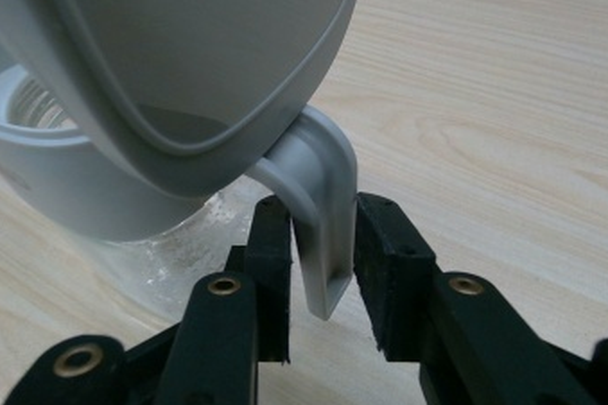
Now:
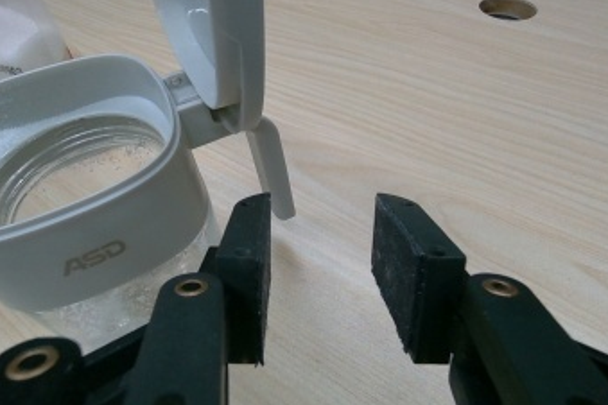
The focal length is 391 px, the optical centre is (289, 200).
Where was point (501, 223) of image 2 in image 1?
[501, 140]
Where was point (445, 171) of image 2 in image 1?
[442, 97]
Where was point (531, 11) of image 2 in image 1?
out of view
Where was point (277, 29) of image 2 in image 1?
out of view
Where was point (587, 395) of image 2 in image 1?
on the gripper
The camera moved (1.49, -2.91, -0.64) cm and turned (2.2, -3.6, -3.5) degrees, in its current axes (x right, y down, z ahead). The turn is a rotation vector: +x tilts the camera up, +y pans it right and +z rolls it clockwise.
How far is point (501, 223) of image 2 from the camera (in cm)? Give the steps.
Same point in image 1: (501, 140)
Lens distortion: small
Without the rotation = (501, 140) rotated by (-2.2, 3.6, 3.5) degrees = (536, 168)
Parallax in y = 168 - 223 = -55 px
Pixels from centre = 168 - 200 = -32 px
Depth = (focal length * move down - pixels from centre * move ahead) / parallax = (391 * (-2.91) - (-32) * (-0.64)) / (-55) = (-1137.81 - 20.48) / (-55) = -1158.29 / (-55) = 21.1 cm
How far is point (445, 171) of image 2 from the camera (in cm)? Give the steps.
Same point in image 1: (442, 97)
Lens distortion: small
Without the rotation = (442, 97) rotated by (-2.2, 3.6, 3.5) degrees = (475, 121)
Parallax in y = 121 - 171 = -50 px
Pixels from centre = 121 - 200 = -79 px
Depth = (focal length * move down - pixels from centre * move ahead) / parallax = (391 * (-2.91) - (-79) * (-0.64)) / (-50) = (-1137.81 - 50.56) / (-50) = -1188.37 / (-50) = 23.8 cm
